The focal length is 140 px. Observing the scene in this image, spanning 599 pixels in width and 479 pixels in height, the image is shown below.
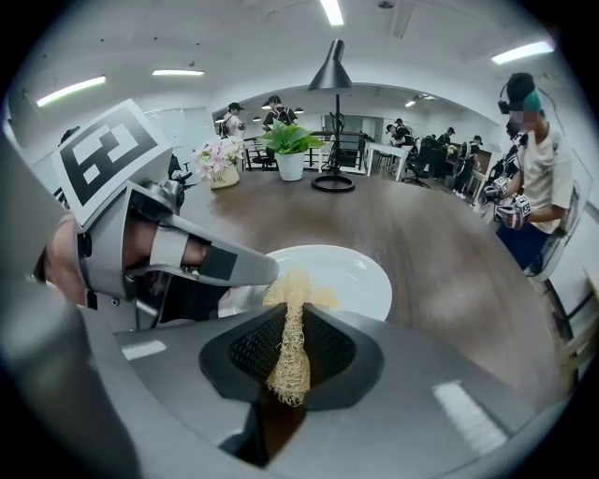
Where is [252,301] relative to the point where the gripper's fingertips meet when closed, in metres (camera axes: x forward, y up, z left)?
(0.029, -0.015, 0.040)

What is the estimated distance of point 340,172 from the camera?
48.7 cm

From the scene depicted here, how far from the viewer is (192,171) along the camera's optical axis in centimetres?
301.7

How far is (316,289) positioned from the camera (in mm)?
115

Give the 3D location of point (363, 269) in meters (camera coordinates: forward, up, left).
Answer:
(0.156, -0.040, -0.077)

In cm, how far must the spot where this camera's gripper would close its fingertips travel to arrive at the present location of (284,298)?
0.5

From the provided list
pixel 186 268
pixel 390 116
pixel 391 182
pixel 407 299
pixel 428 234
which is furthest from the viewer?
pixel 390 116

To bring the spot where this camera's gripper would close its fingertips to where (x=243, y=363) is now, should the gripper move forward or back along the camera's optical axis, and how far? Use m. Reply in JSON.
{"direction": "back", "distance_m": 0.053}

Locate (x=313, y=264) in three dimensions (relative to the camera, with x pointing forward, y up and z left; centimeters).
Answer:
(17.3, -3.5, -1.9)

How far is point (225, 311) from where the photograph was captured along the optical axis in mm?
124

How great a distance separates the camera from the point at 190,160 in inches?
116.99

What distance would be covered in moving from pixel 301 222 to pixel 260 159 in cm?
354.1

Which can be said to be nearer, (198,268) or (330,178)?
(198,268)

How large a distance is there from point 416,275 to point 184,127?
4.909 meters

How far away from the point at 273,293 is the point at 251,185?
0.436 m

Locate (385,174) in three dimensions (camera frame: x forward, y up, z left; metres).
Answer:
(2.923, 1.478, -2.090)

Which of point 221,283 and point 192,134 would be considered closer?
point 221,283

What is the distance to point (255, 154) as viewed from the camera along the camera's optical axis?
3.319 metres

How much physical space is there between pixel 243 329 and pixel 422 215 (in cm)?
39.3

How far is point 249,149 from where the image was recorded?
3.345 metres

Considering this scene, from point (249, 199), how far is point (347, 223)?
26.3 centimetres

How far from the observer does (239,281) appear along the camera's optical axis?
0.094 m

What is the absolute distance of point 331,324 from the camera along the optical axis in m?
0.069

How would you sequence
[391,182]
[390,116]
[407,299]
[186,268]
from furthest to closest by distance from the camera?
[390,116] > [391,182] > [407,299] > [186,268]

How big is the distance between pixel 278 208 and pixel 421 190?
1.672 ft

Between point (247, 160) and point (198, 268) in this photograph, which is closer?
point (198, 268)

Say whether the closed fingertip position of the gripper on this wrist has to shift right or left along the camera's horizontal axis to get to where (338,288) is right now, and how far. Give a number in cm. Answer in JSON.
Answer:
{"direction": "right", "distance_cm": 5.1}
